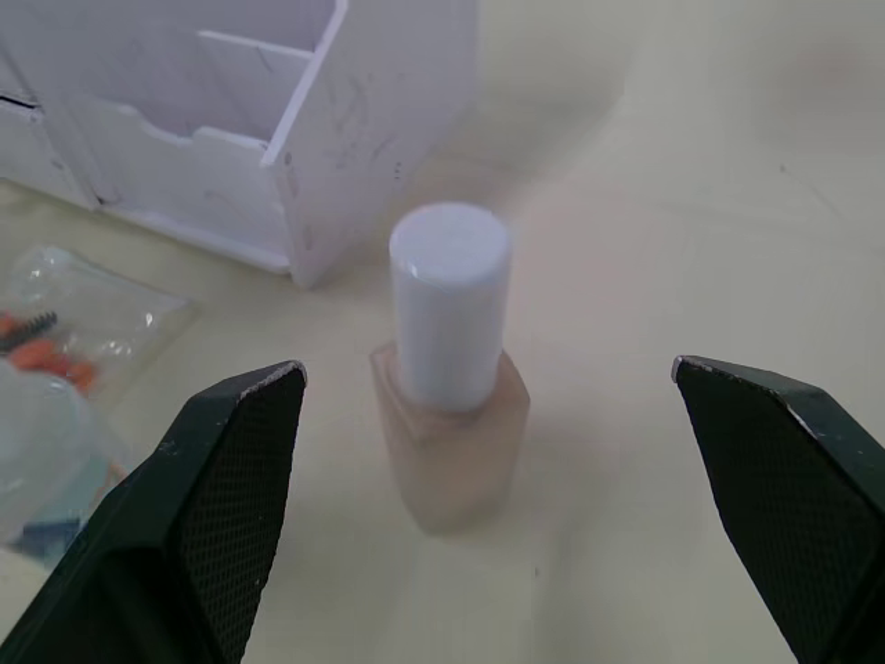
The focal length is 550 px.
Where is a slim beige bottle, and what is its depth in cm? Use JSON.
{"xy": [452, 394], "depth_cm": 12.1}
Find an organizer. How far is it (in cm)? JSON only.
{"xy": [208, 83], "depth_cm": 25.8}
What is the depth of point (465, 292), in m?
0.099
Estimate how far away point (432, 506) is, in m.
0.176
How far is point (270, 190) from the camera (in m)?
0.199
